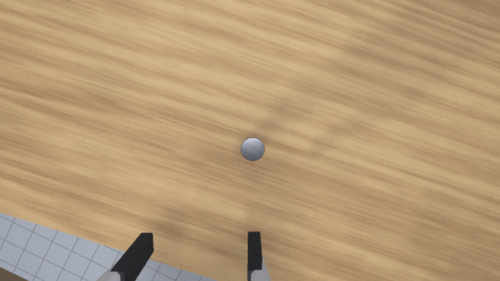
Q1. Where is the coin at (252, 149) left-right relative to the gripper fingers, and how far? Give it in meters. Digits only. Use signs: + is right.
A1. 0.028

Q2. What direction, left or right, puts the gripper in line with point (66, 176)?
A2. left

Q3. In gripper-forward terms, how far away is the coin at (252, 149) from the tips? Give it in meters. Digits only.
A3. 0.085

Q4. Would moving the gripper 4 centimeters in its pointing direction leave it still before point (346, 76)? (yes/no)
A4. Yes

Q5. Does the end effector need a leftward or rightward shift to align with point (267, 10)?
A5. right

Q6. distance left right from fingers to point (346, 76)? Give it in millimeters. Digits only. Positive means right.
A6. 102

